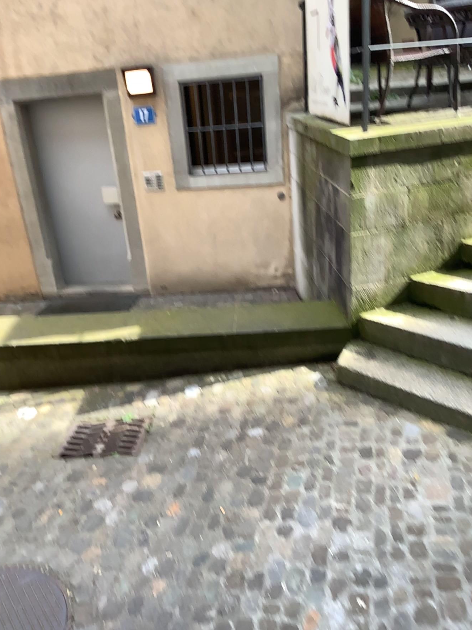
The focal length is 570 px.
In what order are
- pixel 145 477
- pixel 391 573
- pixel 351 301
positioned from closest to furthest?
pixel 391 573 < pixel 145 477 < pixel 351 301

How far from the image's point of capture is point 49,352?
3.97m

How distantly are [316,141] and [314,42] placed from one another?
67cm

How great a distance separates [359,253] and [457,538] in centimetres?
181

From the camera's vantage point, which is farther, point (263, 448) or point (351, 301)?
point (351, 301)

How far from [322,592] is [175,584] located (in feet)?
1.93

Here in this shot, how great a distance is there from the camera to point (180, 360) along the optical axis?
391 centimetres

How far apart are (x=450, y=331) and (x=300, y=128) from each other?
5.54ft

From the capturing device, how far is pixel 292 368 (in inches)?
149

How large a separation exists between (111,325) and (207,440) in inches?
46.8

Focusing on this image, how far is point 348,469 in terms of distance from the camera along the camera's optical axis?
2834 millimetres

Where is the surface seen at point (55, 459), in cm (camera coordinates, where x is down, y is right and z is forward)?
(81, -102, 323)

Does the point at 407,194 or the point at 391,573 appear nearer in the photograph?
the point at 391,573

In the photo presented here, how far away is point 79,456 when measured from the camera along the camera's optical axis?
10.6ft

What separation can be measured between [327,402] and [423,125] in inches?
69.2

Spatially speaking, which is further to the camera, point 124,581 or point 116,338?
point 116,338

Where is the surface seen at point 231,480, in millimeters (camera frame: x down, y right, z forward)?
(829, -24, 2887)

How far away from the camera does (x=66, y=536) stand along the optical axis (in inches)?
105

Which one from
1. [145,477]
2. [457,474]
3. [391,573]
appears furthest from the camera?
[145,477]

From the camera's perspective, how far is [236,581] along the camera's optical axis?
232 cm

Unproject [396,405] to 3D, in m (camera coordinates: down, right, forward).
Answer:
(0.51, 0.91, 3.25)

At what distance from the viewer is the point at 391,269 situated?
3.72m

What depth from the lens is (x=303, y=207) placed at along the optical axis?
4.11 meters
